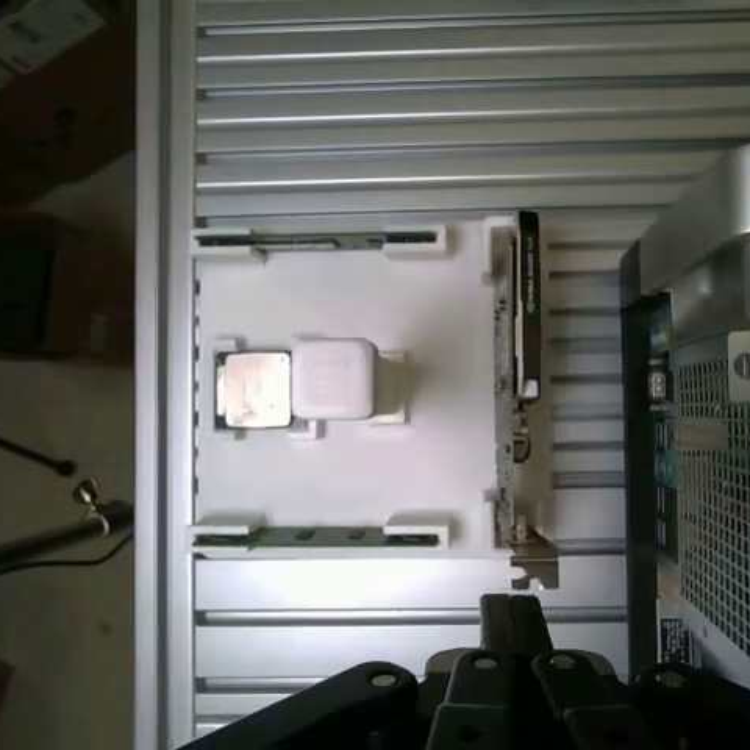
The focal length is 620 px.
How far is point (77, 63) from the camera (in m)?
1.02
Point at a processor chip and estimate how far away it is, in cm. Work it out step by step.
Position in the image: (252, 378)
Opposite edges: (253, 352), (253, 428)
Span in pixels = 428 - 352 = 76 px
True span: about 4.4 cm
Distance = focal length * true span / span in pixels = 620 * 4.4 / 76 = 35.9 cm
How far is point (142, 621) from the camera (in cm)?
36.7
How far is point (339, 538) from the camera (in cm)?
34.2
